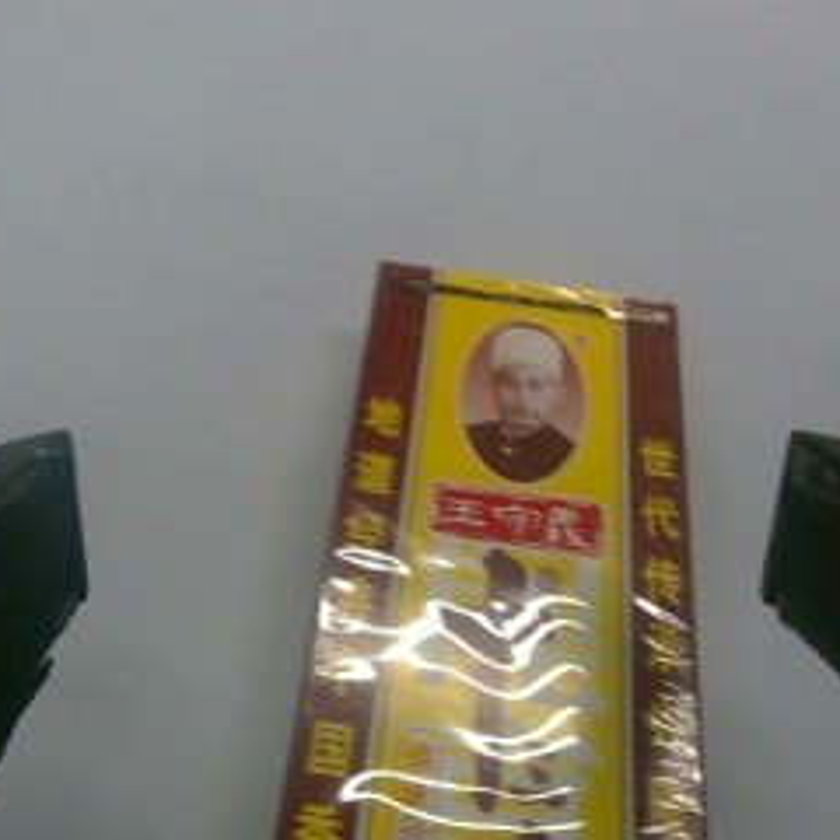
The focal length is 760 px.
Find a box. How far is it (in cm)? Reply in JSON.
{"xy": [498, 722], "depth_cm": 11.0}
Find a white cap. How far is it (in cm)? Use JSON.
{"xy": [523, 344], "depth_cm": 14.0}
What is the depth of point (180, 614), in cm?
14.0
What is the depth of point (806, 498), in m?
0.08
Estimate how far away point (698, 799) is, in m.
0.11
